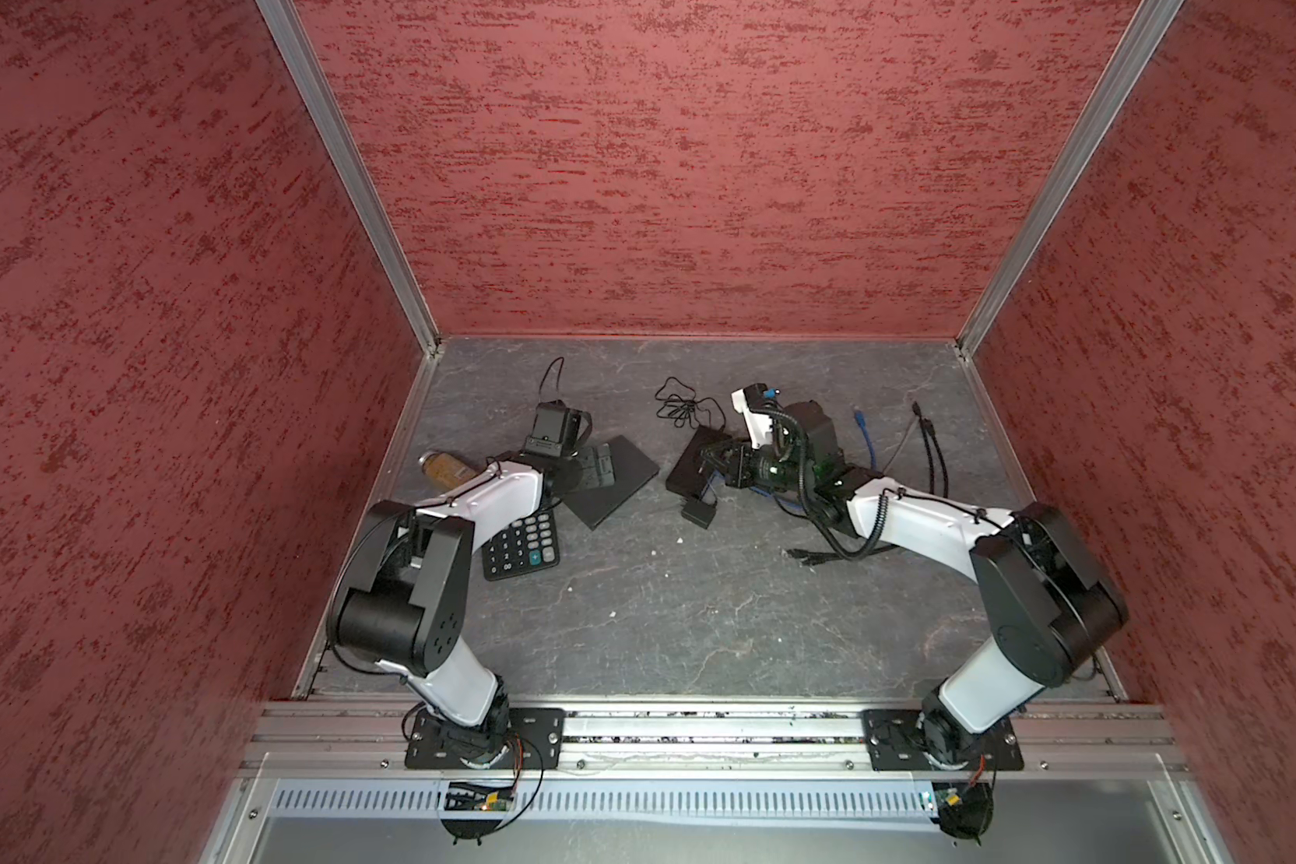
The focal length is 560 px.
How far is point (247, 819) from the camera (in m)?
0.696
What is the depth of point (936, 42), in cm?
81.3
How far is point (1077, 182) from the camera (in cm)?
95.7
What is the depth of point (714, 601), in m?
0.879
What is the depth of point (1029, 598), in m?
0.462
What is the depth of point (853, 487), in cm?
67.1
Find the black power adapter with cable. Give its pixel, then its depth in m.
(677, 398), 1.131 m
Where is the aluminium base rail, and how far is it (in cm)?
(602, 742), 76.5 cm
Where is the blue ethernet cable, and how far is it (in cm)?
(857, 412), 111.4 cm
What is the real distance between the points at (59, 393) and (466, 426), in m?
0.602
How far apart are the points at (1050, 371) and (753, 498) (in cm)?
59.0
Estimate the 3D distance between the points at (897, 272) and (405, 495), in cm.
103.0
